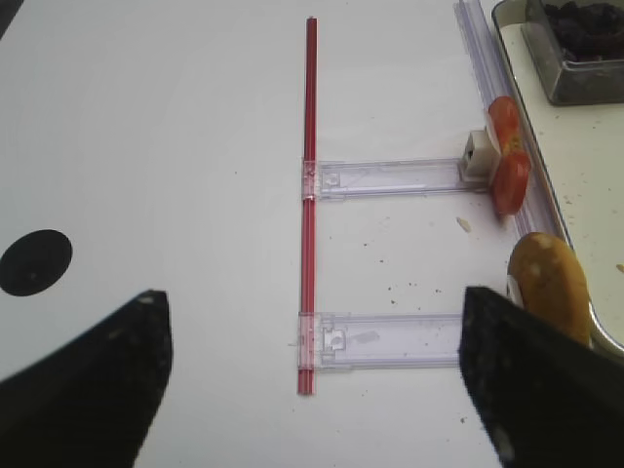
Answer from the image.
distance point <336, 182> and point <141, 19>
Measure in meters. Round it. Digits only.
0.33
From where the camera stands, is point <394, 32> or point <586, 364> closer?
point <586, 364>
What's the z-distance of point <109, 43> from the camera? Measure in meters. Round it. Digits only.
0.54
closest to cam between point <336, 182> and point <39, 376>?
point <39, 376>
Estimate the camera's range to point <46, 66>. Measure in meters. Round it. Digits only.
0.52
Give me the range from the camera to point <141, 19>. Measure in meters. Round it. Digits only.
0.56
